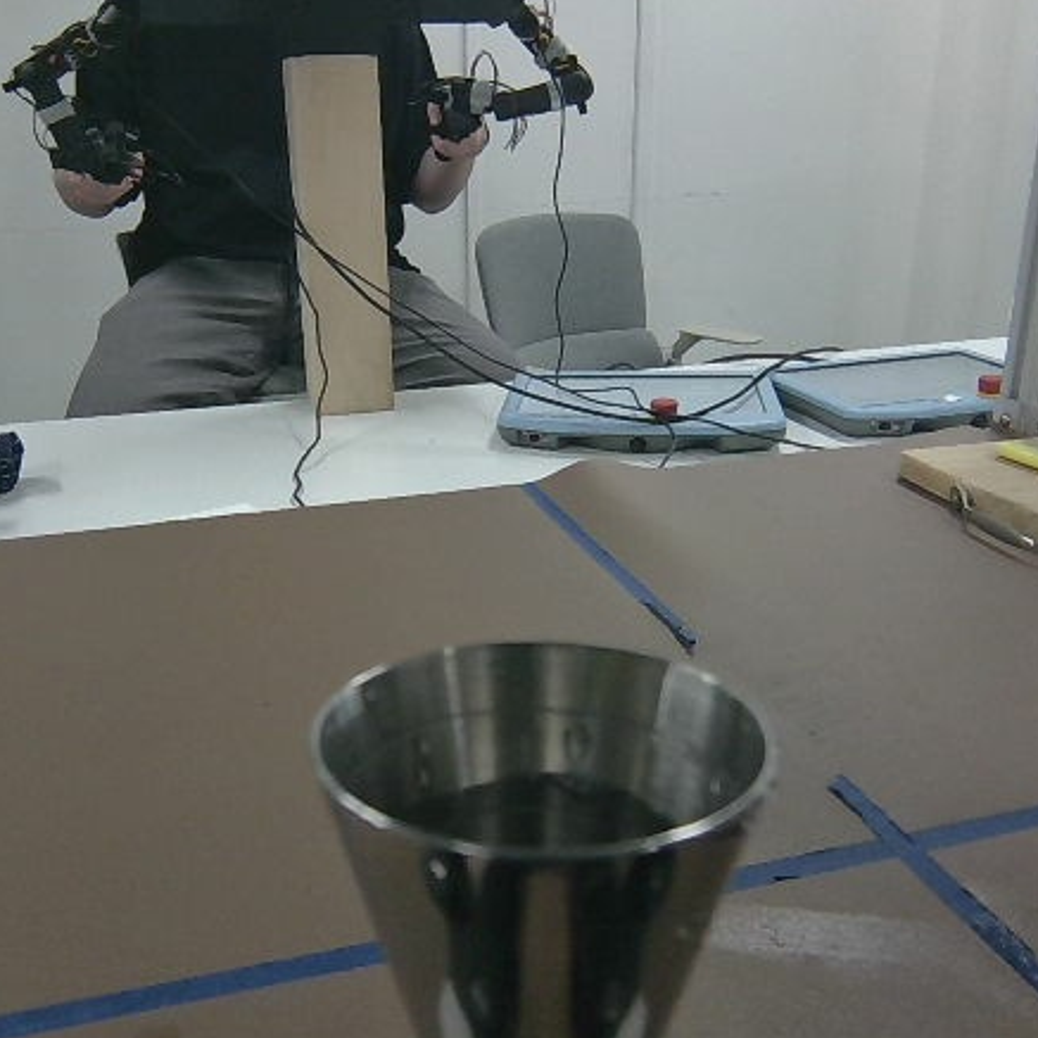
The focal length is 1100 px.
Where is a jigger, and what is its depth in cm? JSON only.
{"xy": [542, 801], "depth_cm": 14.1}
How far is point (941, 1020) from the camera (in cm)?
30.2
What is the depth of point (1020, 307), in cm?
77.3
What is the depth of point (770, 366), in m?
1.324
